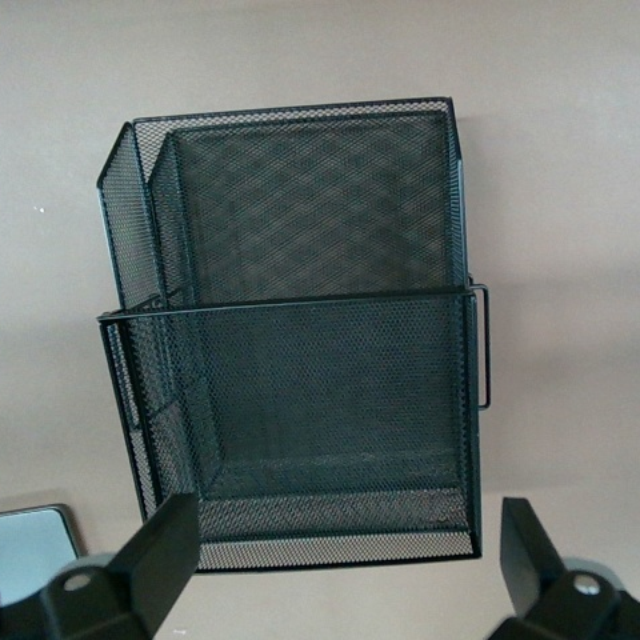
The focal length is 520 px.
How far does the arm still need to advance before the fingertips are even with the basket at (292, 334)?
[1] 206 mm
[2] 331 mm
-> [2]
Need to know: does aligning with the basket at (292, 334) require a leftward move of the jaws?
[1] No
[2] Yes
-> [2]
